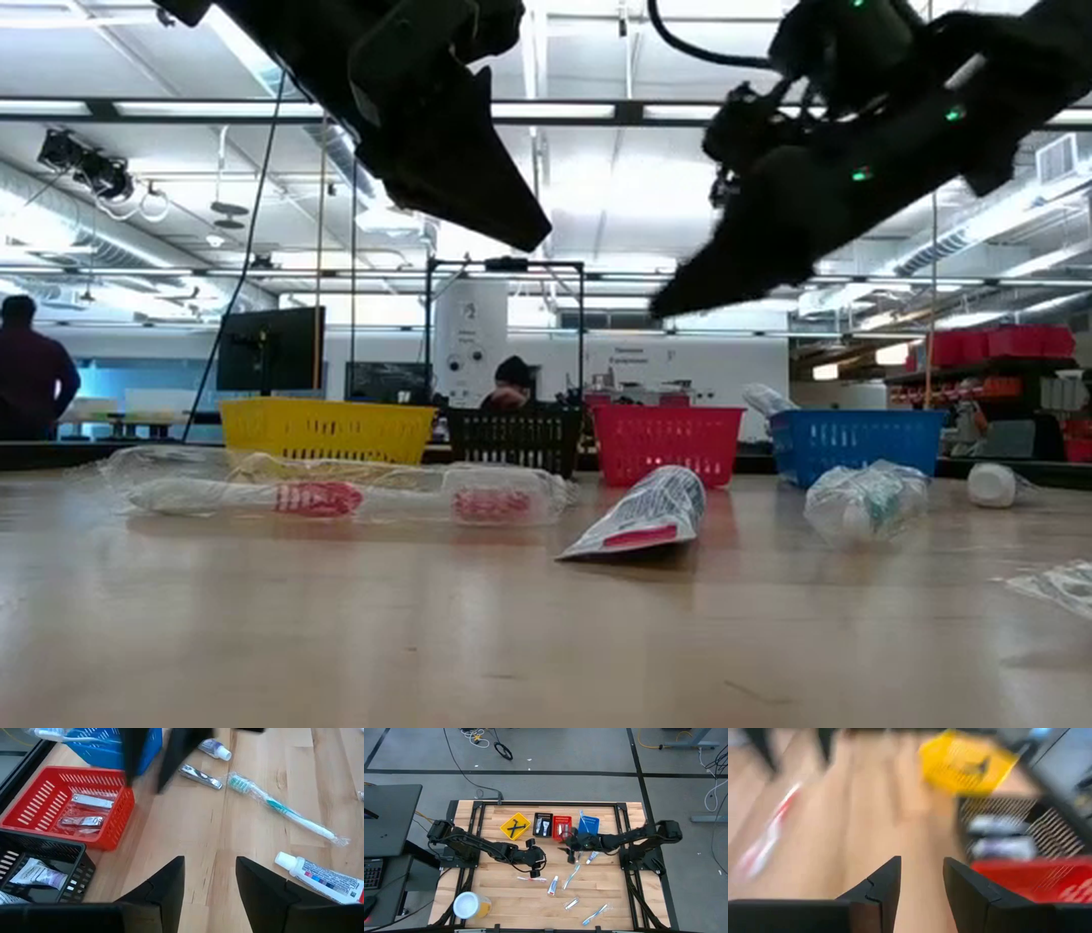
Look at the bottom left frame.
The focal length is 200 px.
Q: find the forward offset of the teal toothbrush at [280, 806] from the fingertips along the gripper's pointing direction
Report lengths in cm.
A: 17 centimeters
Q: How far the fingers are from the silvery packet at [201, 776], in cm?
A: 23 centimeters
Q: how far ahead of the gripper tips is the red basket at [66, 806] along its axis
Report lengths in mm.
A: 221 millimeters
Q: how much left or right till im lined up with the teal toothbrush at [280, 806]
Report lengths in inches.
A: right 4 inches
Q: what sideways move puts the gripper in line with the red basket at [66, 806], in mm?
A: left 224 millimeters
